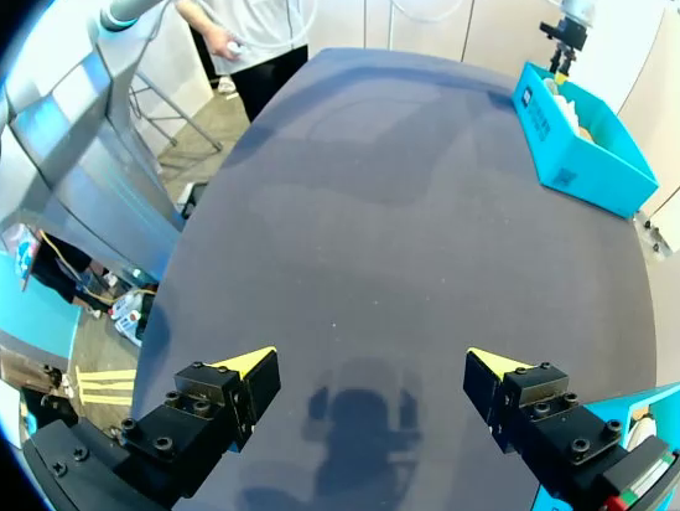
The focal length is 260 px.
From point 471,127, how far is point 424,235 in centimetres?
31.9

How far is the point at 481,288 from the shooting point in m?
0.317

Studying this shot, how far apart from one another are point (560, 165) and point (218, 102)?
2.826 meters

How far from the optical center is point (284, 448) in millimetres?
254

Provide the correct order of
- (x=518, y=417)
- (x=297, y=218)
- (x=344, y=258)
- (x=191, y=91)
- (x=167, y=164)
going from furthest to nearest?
(x=191, y=91) > (x=167, y=164) > (x=297, y=218) > (x=344, y=258) > (x=518, y=417)

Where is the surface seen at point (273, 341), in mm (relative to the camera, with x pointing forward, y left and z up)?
(318, 88, -110)

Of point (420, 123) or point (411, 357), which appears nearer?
point (411, 357)

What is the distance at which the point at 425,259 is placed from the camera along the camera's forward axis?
34.5cm

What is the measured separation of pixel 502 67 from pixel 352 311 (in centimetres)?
208.5

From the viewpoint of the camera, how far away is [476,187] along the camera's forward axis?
1.290ft

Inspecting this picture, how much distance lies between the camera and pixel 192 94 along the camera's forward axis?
1950 millimetres

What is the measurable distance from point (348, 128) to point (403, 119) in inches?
4.70

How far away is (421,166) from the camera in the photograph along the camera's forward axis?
1.387 ft

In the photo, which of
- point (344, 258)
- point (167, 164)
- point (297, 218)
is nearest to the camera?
point (344, 258)

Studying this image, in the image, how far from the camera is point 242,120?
6.124ft

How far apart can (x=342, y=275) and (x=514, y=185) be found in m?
0.355

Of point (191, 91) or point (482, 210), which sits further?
point (191, 91)

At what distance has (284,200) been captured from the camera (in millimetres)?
418

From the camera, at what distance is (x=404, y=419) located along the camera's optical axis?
25.7 cm

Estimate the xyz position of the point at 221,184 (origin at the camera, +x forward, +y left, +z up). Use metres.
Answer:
(0.456, 0.233, 0.136)

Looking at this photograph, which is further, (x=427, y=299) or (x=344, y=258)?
(x=344, y=258)

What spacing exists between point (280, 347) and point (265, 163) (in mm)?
336

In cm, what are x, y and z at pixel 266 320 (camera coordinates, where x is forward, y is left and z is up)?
(33.1, 9.9, -8.5)
